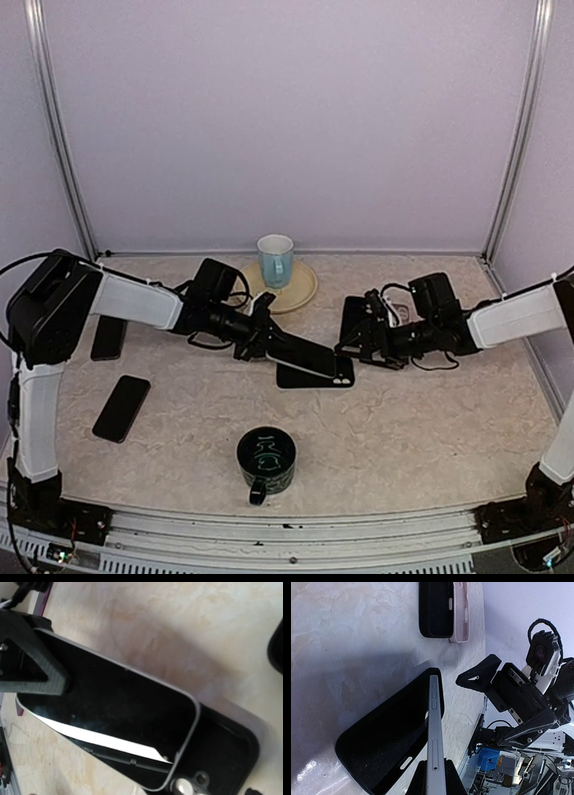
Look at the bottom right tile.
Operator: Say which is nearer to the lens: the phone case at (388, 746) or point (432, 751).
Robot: Point (432, 751)
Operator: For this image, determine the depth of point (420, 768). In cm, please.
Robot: Roughly 8.0 cm
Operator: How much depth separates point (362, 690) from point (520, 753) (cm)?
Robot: Roughly 63.5 cm
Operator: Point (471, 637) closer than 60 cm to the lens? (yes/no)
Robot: Yes
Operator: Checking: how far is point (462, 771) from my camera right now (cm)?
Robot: Roughly 46.8 cm
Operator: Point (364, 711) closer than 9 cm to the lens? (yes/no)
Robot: No
